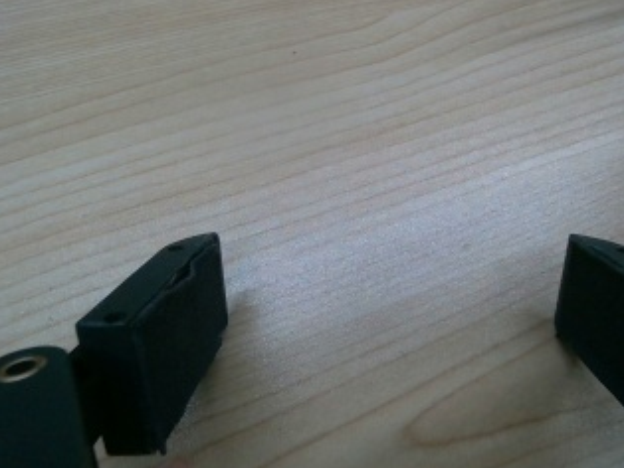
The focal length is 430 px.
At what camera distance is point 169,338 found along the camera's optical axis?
70mm

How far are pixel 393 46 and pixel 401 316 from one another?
3.80 inches

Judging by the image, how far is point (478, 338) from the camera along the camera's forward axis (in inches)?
3.91

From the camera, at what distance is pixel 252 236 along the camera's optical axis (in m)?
0.117

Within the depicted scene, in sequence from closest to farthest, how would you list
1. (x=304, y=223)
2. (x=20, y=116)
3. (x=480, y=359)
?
(x=480, y=359) → (x=304, y=223) → (x=20, y=116)

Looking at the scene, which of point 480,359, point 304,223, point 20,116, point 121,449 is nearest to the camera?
point 121,449

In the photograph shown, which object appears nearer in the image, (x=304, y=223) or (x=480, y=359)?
(x=480, y=359)

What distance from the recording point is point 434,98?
5.33 inches

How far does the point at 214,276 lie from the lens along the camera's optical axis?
0.086 m

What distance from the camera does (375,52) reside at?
5.79 inches

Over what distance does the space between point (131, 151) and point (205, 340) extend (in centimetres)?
7.6

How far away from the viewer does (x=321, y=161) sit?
4.99 inches

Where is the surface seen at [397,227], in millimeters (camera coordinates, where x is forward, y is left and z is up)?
(115, -23, 2)

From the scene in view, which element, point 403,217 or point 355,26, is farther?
point 355,26

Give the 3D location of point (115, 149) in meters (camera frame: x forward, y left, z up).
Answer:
(0.134, 0.058, 0.025)

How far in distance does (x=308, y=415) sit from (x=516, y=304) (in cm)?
5.6

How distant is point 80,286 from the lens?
0.114 metres

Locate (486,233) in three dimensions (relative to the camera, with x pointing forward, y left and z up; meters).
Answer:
(0.112, -0.047, 0.000)

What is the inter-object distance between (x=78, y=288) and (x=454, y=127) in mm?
114

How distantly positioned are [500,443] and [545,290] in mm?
39

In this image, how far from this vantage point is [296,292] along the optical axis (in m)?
0.108

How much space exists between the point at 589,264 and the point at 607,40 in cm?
11.2

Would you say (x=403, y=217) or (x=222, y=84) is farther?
(x=222, y=84)
